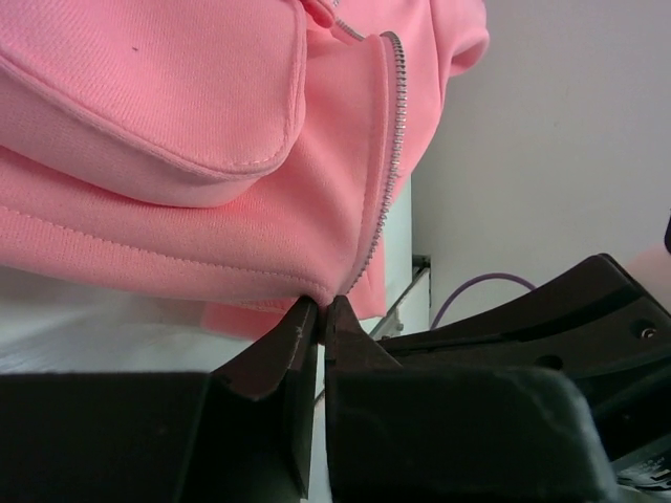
<question>What's the z-distance of the spot at x=143, y=353 from the camera? No need to be exact. Use a full sentence.</question>
<answer>The distance between the camera and the spot at x=143, y=353 comes out to 168 millimetres.</answer>
<question>How much distance separates the camera from the spot at x=37, y=141? No need to be exact. Use a full sentence.</question>
<answer>Measured from the camera, the spot at x=37, y=141 is 94 millimetres away.</answer>
<question>Work out whether the spot at x=433, y=275 or the spot at x=590, y=115 is the more distant one. Use a full sentence.</question>
<answer>For the spot at x=433, y=275 versus the spot at x=590, y=115, the deeper object is the spot at x=433, y=275.</answer>
<question>How far is the spot at x=231, y=158 from me, looking through this camera? No need to be exact. Use a full sentence.</question>
<answer>Looking through the camera, the spot at x=231, y=158 is about 117 millimetres away.</answer>
<question>Please compare the spot at x=103, y=304 and the spot at x=512, y=136 and say which is nearer to the camera. Use a full sentence.</question>
<answer>Comparing the spot at x=103, y=304 and the spot at x=512, y=136, the smaller distance from the camera belongs to the spot at x=103, y=304.</answer>
